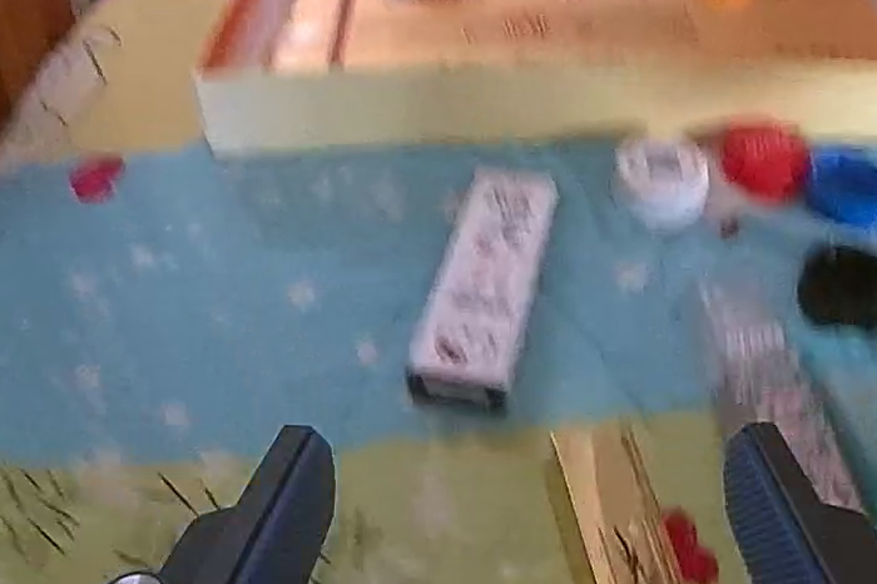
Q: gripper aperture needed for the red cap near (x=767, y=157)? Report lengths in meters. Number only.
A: 0.030
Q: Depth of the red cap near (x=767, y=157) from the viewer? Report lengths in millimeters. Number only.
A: 242
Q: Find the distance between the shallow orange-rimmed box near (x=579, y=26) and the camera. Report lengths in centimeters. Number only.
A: 31.2
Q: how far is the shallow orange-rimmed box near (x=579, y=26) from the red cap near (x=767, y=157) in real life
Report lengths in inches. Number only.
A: 4.3
